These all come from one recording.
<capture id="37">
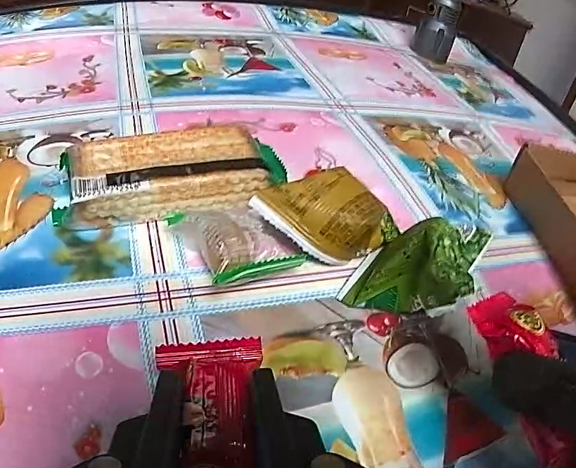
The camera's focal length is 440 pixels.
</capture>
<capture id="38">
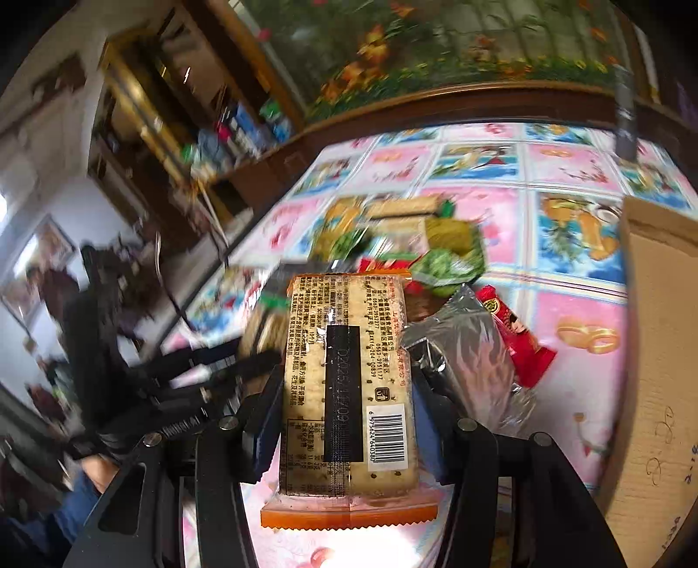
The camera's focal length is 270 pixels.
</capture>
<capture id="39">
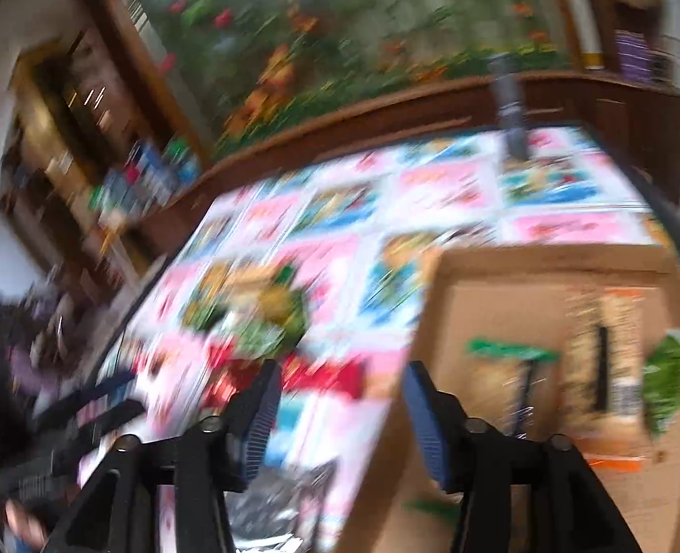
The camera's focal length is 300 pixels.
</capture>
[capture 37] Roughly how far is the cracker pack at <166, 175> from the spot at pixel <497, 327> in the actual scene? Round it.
Around 0.15 m.
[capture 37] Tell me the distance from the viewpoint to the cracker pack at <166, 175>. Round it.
Around 0.19 m.
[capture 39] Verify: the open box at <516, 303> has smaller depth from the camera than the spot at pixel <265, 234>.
Yes.
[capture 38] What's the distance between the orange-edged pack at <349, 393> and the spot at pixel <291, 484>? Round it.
Around 0.04 m.
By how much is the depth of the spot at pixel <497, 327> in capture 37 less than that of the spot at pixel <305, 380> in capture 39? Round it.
0.09 m.
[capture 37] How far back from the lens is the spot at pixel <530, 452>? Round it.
Around 0.15 m.
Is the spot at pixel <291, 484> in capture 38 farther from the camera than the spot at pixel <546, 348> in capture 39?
No.
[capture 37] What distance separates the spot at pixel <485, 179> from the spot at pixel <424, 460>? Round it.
Around 0.21 m.
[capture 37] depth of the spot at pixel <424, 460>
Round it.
Around 0.14 m.
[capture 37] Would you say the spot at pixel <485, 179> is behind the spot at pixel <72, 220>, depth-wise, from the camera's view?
Yes.
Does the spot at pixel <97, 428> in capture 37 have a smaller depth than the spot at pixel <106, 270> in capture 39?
Yes.
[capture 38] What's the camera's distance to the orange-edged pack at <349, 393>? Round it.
Around 0.10 m.
